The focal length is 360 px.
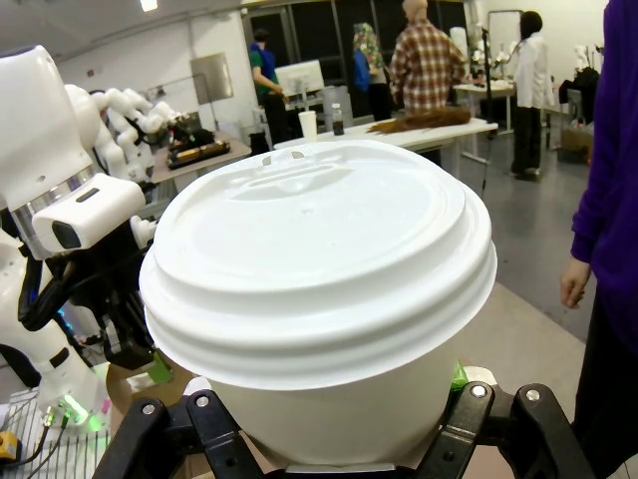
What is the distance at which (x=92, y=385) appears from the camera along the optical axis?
0.709 m

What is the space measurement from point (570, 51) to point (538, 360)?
4.685m

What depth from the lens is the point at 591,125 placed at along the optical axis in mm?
3257

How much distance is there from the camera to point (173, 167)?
6.474ft

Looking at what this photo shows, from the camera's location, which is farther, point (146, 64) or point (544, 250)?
point (146, 64)

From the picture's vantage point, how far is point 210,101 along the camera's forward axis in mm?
5782

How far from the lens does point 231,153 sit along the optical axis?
204.6 centimetres

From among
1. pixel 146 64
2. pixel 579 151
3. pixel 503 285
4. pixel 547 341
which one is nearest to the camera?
pixel 547 341

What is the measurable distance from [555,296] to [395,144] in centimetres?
126.4

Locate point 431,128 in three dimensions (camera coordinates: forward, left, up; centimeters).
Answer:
(191.9, -63.6, 68.1)

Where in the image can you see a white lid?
[320, 250]

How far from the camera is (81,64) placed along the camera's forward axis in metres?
4.643

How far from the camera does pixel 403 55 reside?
2188mm

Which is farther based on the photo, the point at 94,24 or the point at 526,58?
the point at 94,24

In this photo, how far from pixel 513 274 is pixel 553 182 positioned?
1.806 metres

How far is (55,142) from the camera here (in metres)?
0.222

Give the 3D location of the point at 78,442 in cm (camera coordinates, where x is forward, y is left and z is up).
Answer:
(61.9, 55.4, -44.6)

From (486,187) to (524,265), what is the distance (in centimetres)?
139.1
